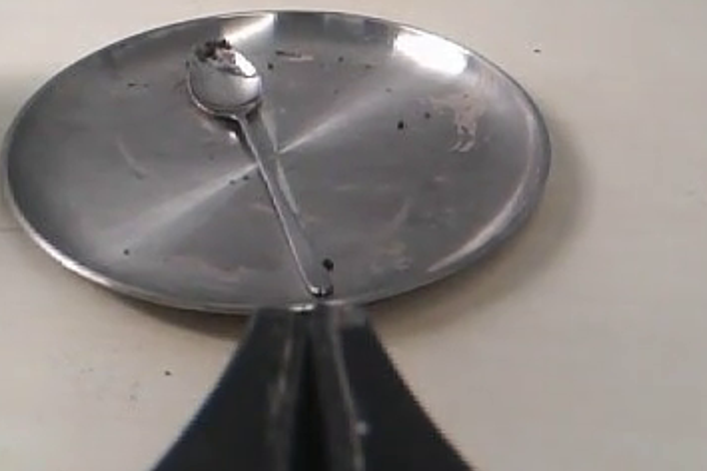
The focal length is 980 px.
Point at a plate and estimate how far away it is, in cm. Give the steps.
Position in the image: (412, 146)
Opposite edges: (5, 182), (548, 137)
Span in pixels = √((548 − 5)² + (182 − 137)²) = 545 px
Physical span ≈ 25.4 cm
Depth = focal length × physical span / span in pixels = 980 × 25.4 / 545 = 45.7 cm
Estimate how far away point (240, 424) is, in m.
0.09
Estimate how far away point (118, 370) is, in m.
0.36
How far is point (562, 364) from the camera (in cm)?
36.5
